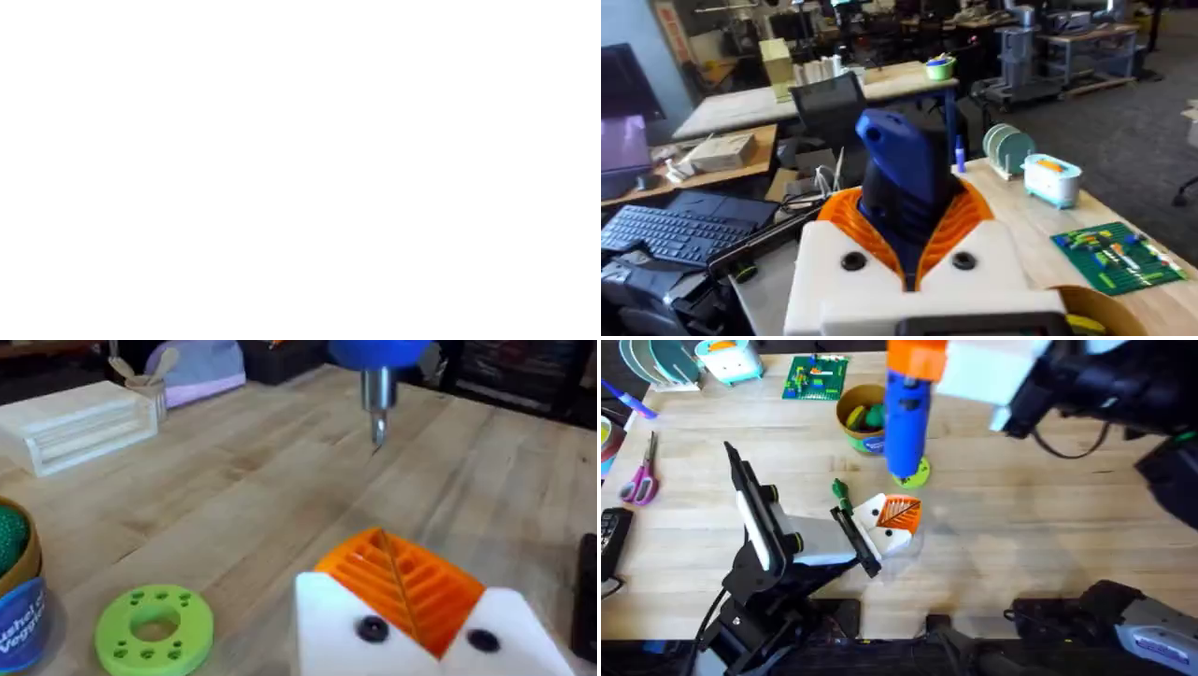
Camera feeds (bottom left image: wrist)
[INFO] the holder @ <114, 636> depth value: 31 cm
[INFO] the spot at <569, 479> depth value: 65 cm
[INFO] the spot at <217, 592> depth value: 39 cm
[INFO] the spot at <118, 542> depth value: 43 cm
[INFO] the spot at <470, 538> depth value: 50 cm
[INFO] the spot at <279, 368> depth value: 85 cm
